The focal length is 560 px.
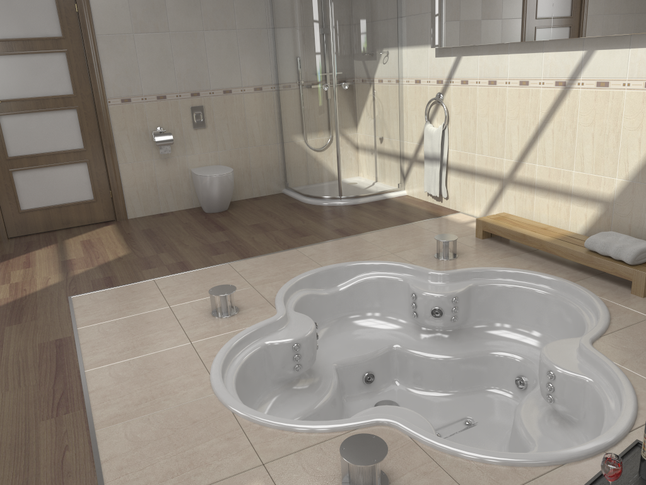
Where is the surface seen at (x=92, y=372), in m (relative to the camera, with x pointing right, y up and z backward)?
(-1.04, -0.59, -2.53)

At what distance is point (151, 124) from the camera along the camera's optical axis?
16.3 feet

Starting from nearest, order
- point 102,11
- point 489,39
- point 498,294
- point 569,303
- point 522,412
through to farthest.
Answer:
1. point 522,412
2. point 569,303
3. point 498,294
4. point 489,39
5. point 102,11

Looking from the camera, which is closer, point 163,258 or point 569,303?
point 569,303

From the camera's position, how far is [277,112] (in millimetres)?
5465

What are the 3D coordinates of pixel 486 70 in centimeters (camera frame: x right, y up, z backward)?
(119, 125, -406)

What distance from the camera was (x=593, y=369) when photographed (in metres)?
2.38

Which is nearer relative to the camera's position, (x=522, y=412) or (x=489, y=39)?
(x=522, y=412)

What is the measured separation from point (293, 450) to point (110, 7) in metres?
4.09

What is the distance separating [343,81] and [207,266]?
2079 millimetres

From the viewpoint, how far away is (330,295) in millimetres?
3546

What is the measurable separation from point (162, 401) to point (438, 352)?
167 cm

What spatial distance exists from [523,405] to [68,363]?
2.19m

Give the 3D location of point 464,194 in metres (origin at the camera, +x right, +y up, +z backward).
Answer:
(1.15, 0.39, -4.55)

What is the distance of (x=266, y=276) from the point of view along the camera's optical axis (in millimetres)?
3529

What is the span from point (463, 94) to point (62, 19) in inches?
128

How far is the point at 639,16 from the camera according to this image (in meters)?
2.90

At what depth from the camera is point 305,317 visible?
3.04 metres

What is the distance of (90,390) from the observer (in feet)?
7.83

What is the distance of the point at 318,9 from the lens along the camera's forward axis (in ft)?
15.2

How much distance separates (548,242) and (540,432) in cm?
127

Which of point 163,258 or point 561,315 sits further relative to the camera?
point 163,258

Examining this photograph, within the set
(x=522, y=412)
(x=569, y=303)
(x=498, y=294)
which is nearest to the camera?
(x=522, y=412)
